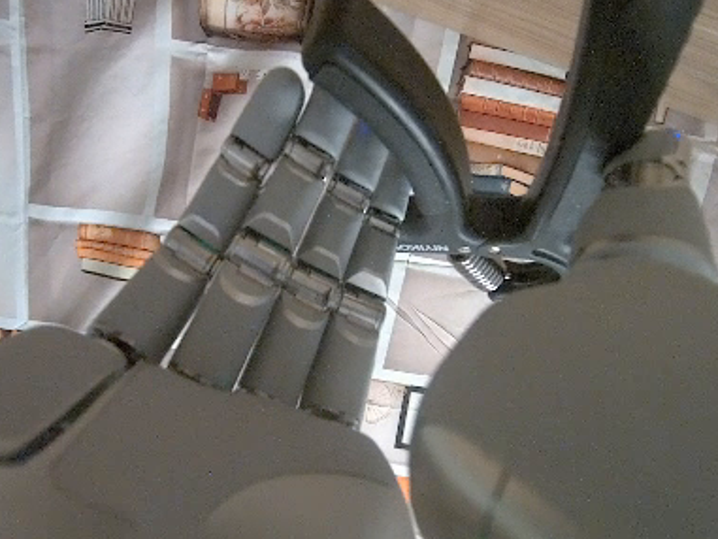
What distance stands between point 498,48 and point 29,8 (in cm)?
57.4

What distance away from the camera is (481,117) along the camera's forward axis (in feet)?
1.83

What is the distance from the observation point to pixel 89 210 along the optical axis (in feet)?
1.75

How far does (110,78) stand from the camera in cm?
50.3

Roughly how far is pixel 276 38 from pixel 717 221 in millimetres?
614

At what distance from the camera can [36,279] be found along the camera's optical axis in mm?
550

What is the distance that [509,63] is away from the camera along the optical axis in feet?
1.81

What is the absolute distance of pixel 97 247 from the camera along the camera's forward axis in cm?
54.7

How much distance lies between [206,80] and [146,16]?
0.315ft

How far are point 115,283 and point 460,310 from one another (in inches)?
19.16

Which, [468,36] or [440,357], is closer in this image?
[468,36]

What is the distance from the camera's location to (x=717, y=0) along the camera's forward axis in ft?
1.18

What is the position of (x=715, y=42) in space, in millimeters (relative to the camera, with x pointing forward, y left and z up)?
(420, -311, 184)

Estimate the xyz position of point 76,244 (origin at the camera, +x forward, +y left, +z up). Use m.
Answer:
(0.545, 0.396, 0.033)

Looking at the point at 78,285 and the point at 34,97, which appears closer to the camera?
the point at 34,97

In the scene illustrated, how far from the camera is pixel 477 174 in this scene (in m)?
0.57

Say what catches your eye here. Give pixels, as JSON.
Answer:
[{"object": "black grip strengthener", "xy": [394, 93]}]
